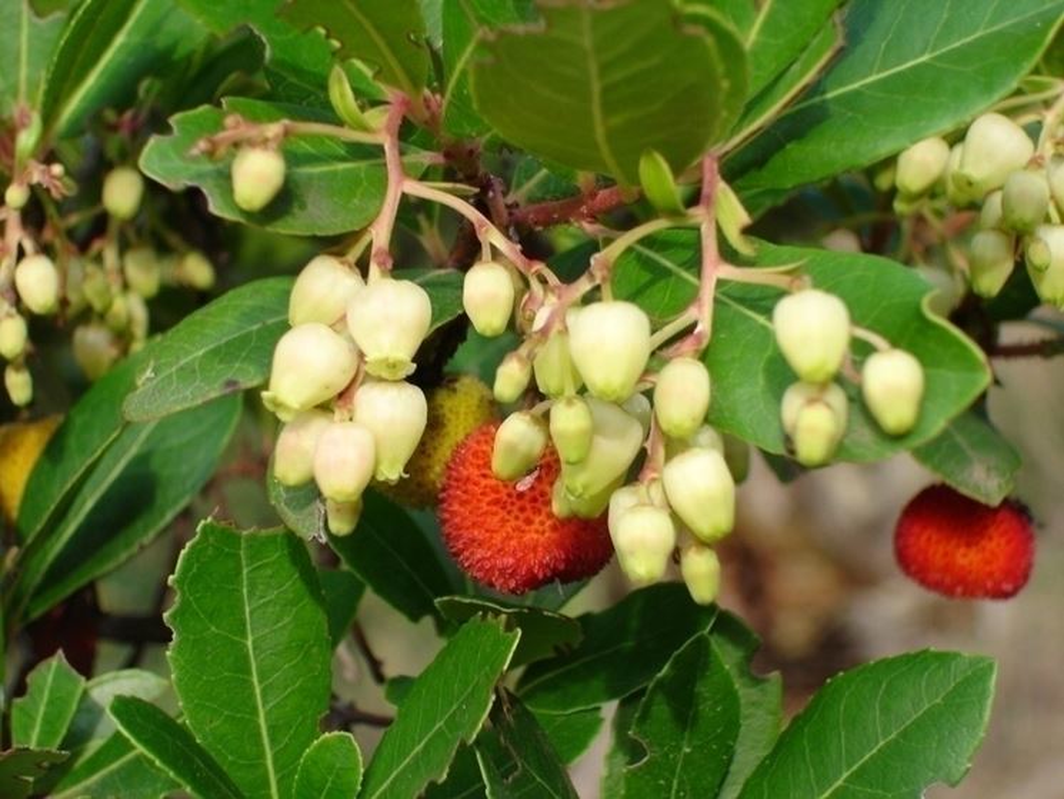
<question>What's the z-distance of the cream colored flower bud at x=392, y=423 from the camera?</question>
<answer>about 24.9 cm</answer>
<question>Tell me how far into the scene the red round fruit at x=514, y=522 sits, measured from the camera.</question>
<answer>about 27.1 cm</answer>
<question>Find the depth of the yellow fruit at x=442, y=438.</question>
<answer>about 28.8 cm</answer>
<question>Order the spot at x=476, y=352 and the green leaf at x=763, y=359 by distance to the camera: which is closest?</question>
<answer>the green leaf at x=763, y=359</answer>
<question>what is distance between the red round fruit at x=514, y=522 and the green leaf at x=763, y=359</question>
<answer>about 3.7 cm</answer>
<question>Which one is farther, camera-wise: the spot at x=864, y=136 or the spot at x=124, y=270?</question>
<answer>the spot at x=124, y=270</answer>
